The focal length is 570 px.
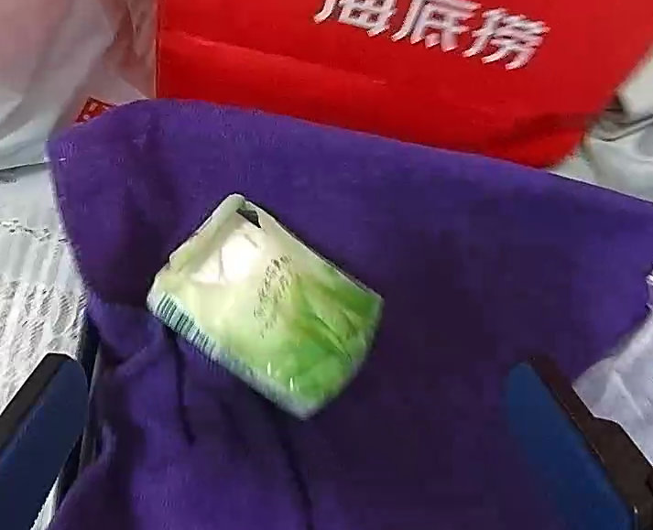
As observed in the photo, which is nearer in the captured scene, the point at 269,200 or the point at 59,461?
the point at 59,461

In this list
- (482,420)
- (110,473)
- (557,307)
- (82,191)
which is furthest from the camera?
(557,307)

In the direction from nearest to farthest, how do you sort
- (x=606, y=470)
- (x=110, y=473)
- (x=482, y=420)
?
(x=606, y=470) → (x=110, y=473) → (x=482, y=420)

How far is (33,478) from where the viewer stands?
0.272ft

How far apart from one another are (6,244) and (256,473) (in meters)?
0.14

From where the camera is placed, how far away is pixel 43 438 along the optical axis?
0.09 m

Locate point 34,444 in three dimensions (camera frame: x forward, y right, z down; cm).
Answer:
(8.5, -5.0, 3.2)

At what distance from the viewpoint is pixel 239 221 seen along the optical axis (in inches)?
8.26

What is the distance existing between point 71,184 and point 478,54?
6.87 inches

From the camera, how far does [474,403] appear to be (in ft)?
0.77

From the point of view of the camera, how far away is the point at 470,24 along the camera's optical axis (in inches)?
8.34

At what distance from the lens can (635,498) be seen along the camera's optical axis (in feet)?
0.23

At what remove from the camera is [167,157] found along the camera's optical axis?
219 mm

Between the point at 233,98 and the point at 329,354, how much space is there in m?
0.13

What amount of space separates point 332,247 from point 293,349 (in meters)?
0.07

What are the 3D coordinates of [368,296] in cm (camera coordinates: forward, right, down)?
(22.2, 1.7, 1.2)

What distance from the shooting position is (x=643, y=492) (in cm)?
7.0

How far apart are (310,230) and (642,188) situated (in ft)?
0.70

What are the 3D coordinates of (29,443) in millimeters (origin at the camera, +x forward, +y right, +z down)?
(83, -49, 32)

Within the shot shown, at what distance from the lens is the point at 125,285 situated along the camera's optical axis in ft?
0.62

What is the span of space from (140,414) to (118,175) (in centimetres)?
8.9

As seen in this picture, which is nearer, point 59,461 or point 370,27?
point 59,461

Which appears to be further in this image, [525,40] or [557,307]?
[557,307]
